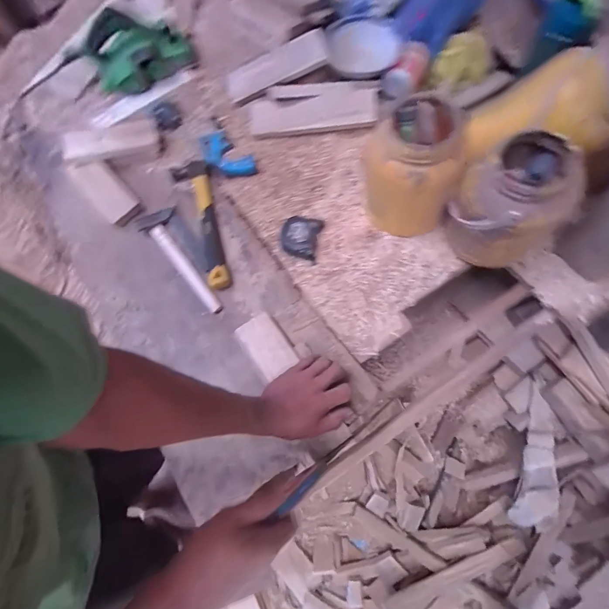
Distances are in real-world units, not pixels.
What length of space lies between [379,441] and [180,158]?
75.3 cm

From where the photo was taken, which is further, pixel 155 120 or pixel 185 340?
pixel 155 120

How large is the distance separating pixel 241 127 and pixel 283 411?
0.65 m

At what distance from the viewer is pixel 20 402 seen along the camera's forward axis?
21.4cm

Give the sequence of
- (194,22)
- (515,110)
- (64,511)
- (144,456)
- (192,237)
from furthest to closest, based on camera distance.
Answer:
(194,22) > (144,456) > (192,237) > (515,110) > (64,511)

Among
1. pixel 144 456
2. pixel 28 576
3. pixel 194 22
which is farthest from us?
pixel 194 22

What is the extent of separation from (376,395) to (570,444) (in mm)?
649

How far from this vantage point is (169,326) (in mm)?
624

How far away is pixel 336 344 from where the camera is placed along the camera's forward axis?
59.8cm

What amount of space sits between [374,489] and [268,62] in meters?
1.13

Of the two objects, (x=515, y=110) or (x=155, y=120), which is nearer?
(x=515, y=110)

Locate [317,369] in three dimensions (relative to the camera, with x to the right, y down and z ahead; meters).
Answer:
(0.021, 0.103, 0.515)

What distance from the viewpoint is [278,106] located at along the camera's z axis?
29.22 inches

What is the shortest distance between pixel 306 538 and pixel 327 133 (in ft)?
3.74

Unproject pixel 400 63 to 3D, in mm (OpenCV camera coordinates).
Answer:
(206, -518, 698)

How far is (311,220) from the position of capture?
0.66m

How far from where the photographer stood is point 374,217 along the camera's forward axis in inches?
25.75

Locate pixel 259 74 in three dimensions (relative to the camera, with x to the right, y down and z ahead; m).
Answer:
(-0.104, -0.530, 0.747)

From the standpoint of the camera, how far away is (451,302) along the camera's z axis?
0.95 meters

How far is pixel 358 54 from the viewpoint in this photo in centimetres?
81.1

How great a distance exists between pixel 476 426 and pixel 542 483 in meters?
0.23

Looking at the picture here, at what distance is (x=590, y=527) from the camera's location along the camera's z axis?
85.9 centimetres

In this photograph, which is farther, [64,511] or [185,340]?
[185,340]
